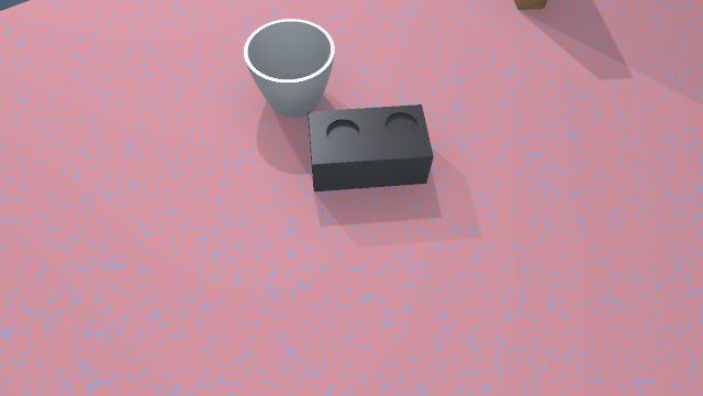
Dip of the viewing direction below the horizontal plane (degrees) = 59 deg
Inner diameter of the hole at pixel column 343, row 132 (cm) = 2.2 centimetres
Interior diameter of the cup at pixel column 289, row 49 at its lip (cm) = 5.6 centimetres
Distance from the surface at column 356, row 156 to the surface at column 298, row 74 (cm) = 10.6 centimetres
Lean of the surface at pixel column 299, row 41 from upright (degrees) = 12 deg
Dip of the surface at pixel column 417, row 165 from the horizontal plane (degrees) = 90 deg
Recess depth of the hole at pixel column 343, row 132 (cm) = 0.4 centimetres
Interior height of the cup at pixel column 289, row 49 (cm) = 4.1 centimetres
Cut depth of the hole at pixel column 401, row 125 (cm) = 0.3 centimetres
